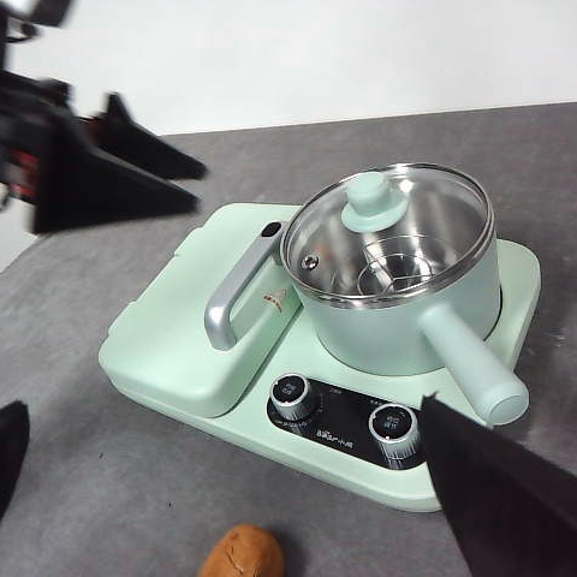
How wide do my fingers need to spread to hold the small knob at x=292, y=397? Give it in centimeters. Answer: Side to side, the width of the small knob at x=292, y=397 is about 3.2cm.
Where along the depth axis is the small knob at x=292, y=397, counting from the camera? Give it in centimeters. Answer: The distance between the lens and the small knob at x=292, y=397 is 42.8cm.
